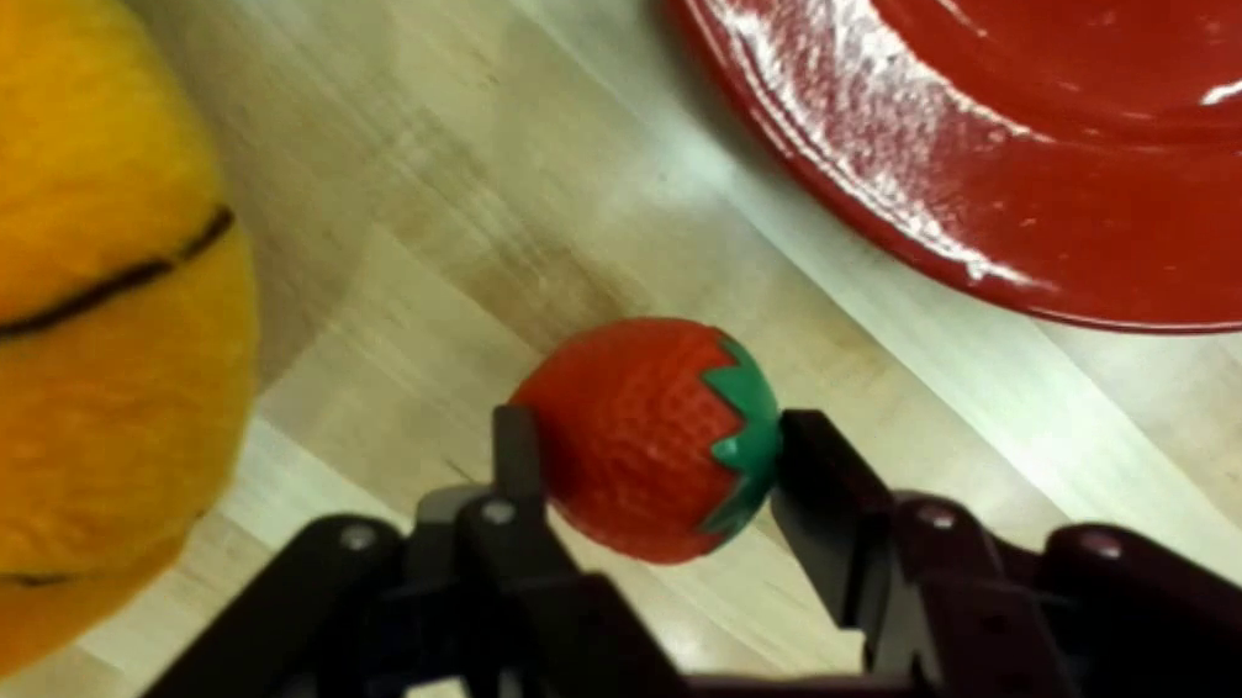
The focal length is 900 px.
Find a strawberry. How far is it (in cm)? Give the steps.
Location: (623, 444)
Opposite edges: (609, 324), (708, 554)
Size in pixels = √((708 − 609)² + (554 − 324)²) = 250 px
Actual size ≈ 4.4 cm
Distance from the camera = focal length × actual size ÷ size in pixels = 900 × 4.4 ÷ 250 = 15.8 cm
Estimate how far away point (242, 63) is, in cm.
18.4
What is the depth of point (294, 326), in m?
0.20
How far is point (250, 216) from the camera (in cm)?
19.5
